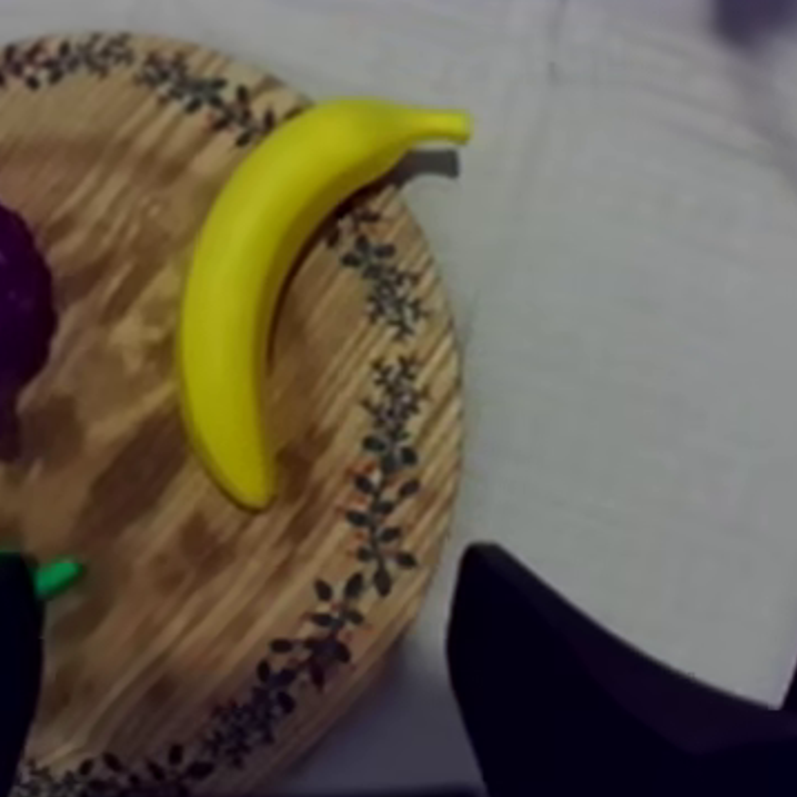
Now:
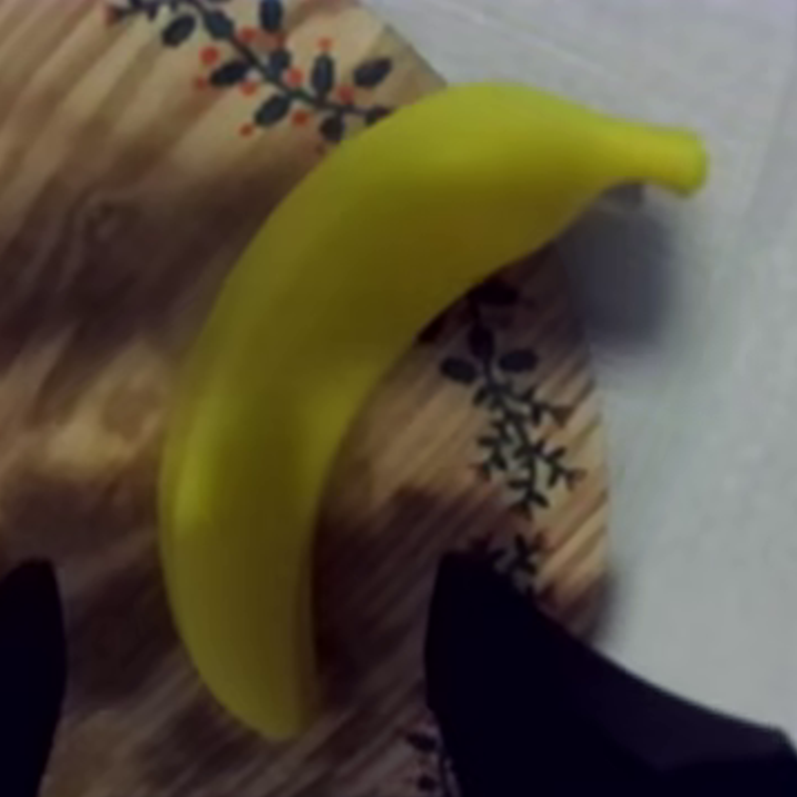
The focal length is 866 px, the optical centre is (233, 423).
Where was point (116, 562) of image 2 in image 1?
[148, 406]
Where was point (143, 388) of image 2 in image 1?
[169, 297]
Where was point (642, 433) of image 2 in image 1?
[479, 300]
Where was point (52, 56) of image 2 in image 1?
[124, 126]
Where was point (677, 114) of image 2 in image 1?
[476, 122]
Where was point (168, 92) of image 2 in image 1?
[188, 136]
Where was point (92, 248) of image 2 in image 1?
[143, 222]
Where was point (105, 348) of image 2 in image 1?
[148, 276]
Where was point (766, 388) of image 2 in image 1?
[563, 268]
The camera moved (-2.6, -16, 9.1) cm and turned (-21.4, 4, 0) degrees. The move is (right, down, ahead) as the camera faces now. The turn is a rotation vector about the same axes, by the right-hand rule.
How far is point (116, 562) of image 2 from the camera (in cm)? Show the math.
In image 1: (148, 406)
Lens distortion: small
With the camera's turn undone = (148, 406) rotated by (21.4, -4, 0) degrees = (76, 62)
Disparity in y = 62 - 562 = -500 px
Pixels from centre = 62 - 423 = -361 px
Depth = (focal length * move down - pixels from centre * move ahead) / disparity = (866 * (-16) - (-361) * 9.1) / (-500) = (-13856 - (-3285.1)) / (-500) = -10570.9 / (-500) = 21.1 cm
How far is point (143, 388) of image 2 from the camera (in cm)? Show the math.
In image 1: (169, 297)
Lens distortion: small
With the camera's turn undone = (169, 297) rotated by (21.4, -4, 0) degrees = (94, -73)
Disparity in y = -73 - 388 = -461 px
Pixels from centre = -73 - 423 = -496 px
Depth = (focal length * move down - pixels from centre * move ahead) / disparity = (866 * (-16) - (-496) * 9.1) / (-461) = (-13856 - (-4513.6)) / (-461) = -9342.4 / (-461) = 20.3 cm
